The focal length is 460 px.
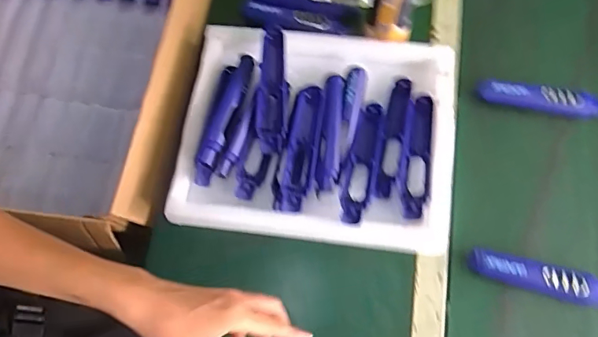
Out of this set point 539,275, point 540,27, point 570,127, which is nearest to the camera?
point 539,275

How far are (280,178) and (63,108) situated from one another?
0.371m

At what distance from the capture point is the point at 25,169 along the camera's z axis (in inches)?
26.86

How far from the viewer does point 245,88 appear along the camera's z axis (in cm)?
64.3

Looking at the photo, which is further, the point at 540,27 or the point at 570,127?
the point at 540,27

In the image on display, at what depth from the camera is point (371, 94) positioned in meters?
0.644

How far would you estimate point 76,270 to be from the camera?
0.386m

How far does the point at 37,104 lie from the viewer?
2.360 feet

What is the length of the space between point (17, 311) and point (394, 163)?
1.484 feet

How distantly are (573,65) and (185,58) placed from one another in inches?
23.62

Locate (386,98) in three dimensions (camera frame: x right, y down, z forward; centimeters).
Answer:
(12.2, -9.7, 64.4)

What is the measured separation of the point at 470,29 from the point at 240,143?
0.421m

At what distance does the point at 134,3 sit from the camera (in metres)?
0.761

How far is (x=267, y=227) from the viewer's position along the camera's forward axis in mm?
599

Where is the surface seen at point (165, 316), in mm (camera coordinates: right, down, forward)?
(-111, 124, 386)

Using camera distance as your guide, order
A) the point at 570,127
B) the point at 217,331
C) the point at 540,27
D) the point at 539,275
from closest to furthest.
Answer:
the point at 217,331
the point at 539,275
the point at 570,127
the point at 540,27

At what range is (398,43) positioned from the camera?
65.2 centimetres

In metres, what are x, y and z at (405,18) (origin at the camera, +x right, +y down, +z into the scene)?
(0.146, -0.205, 0.632)

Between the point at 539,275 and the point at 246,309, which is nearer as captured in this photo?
the point at 246,309

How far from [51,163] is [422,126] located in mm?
538

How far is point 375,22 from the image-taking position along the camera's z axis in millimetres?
633

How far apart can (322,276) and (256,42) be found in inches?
13.29

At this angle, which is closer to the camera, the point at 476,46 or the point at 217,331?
the point at 217,331
